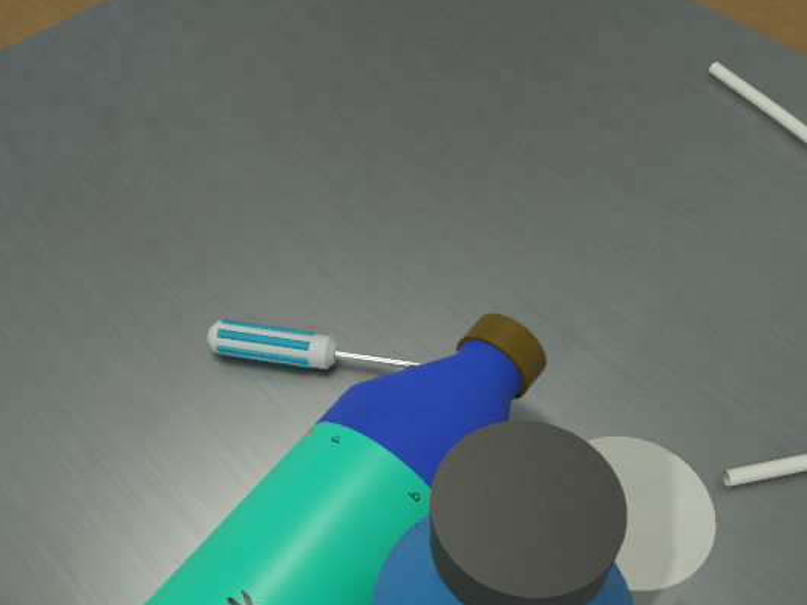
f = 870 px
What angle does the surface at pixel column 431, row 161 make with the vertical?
About 90°.

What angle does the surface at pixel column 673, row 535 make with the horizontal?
About 0°.

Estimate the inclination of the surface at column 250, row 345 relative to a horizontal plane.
About 51°.

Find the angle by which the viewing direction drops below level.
About 51°.

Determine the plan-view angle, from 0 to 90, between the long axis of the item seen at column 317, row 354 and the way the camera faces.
About 78°.

